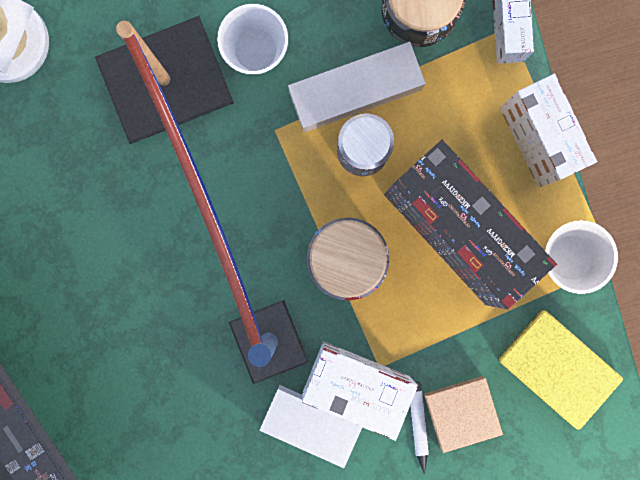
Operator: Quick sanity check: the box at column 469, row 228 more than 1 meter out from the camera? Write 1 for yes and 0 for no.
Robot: 1
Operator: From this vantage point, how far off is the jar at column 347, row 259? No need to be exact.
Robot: roughly 1.7 meters
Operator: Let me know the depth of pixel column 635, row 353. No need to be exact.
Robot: roughly 2.5 meters
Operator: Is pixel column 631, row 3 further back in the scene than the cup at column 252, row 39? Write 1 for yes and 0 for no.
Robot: 1
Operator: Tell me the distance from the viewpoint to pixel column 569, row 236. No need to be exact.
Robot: roughly 1.9 meters
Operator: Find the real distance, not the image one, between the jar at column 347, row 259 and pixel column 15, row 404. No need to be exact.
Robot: roughly 0.3 meters
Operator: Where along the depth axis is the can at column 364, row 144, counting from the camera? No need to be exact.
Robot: roughly 1.7 meters
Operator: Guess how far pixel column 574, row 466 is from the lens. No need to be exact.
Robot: roughly 1.9 meters
